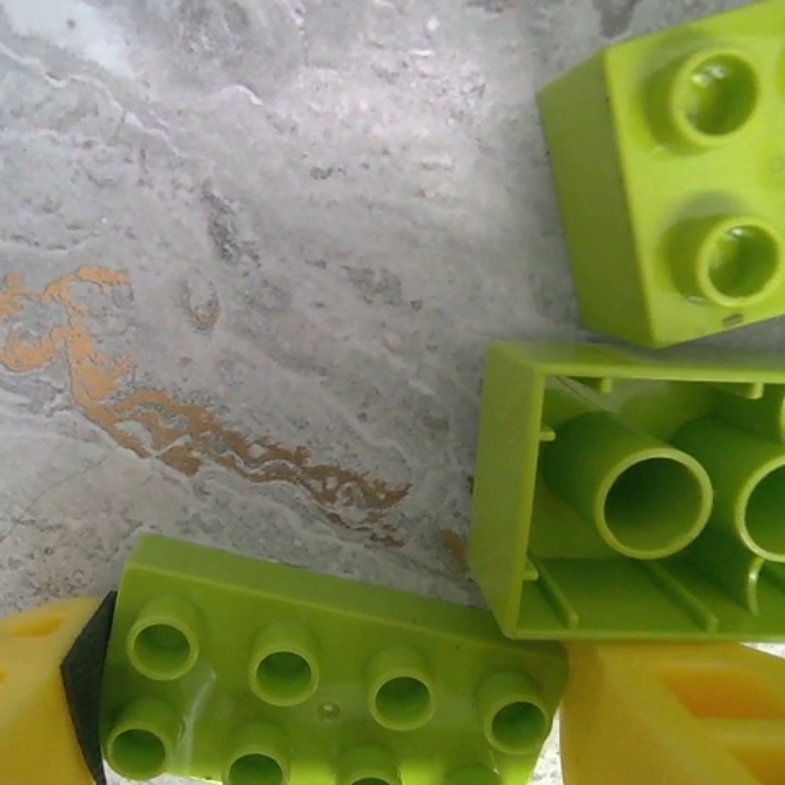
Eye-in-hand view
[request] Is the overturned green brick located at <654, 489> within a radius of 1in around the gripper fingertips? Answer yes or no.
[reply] no
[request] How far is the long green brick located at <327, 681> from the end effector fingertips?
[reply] Something like 1.0cm.
